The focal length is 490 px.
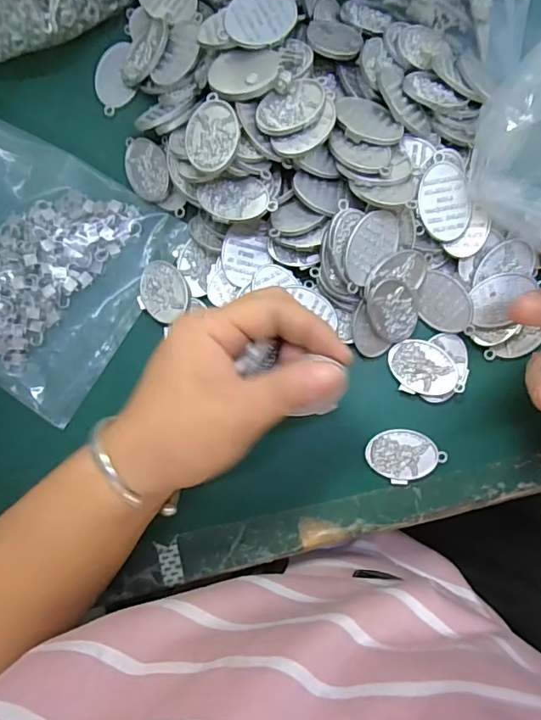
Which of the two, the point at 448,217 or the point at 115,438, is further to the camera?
the point at 448,217

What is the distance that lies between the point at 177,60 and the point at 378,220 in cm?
16.2

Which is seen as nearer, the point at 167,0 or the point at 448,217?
the point at 448,217

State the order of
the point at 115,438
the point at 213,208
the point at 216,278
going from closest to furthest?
1. the point at 115,438
2. the point at 213,208
3. the point at 216,278

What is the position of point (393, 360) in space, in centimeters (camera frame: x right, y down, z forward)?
(7.5, 0.1, 29.4)

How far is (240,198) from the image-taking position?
0.907 ft

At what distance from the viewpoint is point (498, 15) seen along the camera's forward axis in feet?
1.008

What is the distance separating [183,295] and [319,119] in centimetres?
12.6

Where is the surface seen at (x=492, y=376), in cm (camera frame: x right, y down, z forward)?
(13.4, 1.0, 28.9)

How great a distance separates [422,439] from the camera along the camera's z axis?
11.34 inches

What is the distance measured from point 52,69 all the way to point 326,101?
19.3 cm

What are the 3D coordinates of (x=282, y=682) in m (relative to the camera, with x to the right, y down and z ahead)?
(0.005, 0.129, 0.188)

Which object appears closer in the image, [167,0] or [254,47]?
[254,47]

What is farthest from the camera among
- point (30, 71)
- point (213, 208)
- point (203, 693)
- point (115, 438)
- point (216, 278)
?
point (30, 71)

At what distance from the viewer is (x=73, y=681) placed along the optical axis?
0.598 ft

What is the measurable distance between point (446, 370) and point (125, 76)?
0.889 ft

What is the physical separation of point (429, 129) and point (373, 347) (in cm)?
13.1

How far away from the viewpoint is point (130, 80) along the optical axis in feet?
1.051

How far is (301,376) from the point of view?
0.215 metres

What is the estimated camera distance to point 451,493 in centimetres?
28.5

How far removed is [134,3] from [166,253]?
0.523 ft

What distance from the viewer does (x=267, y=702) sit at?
18.1 cm

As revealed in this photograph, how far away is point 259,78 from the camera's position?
0.267 meters
